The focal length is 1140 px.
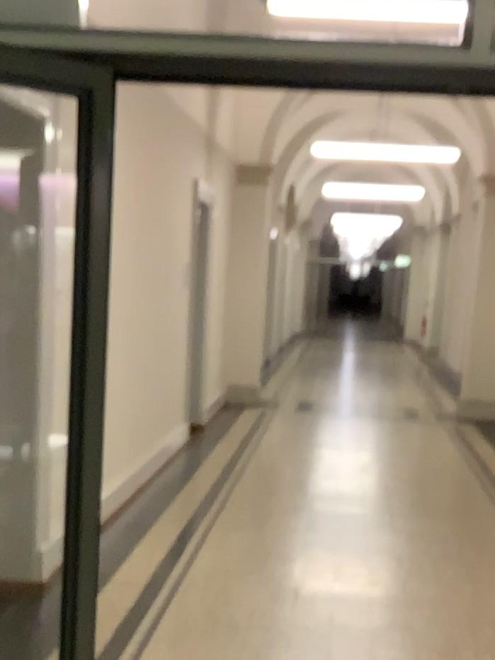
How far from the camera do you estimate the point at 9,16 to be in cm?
274

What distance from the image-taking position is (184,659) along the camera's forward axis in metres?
4.67

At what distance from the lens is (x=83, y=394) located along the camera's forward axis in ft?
8.61

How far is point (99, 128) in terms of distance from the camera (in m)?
2.54

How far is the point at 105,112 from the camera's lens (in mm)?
2551

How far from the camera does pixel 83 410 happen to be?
8.64ft
